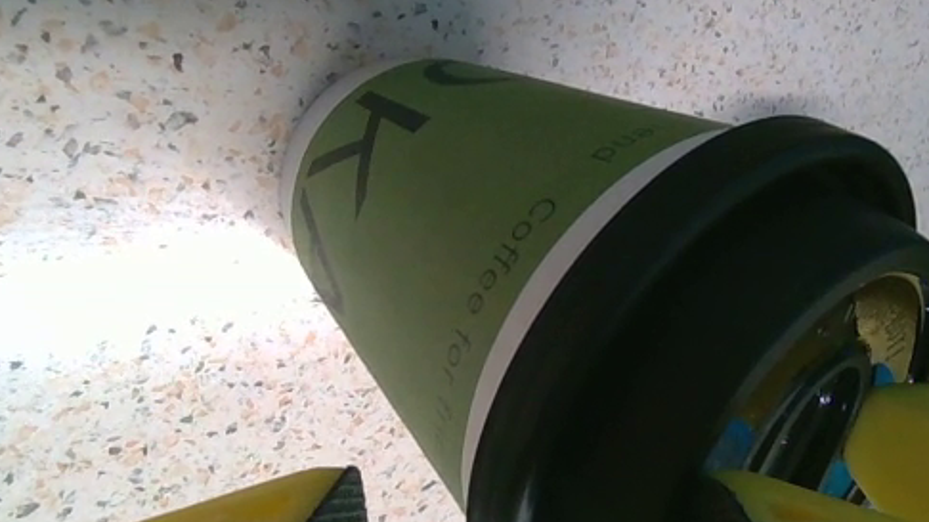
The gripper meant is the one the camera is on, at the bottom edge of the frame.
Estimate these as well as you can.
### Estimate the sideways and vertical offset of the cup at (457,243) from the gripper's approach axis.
left 0.009 m; up 0.025 m

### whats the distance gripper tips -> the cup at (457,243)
0.035 m

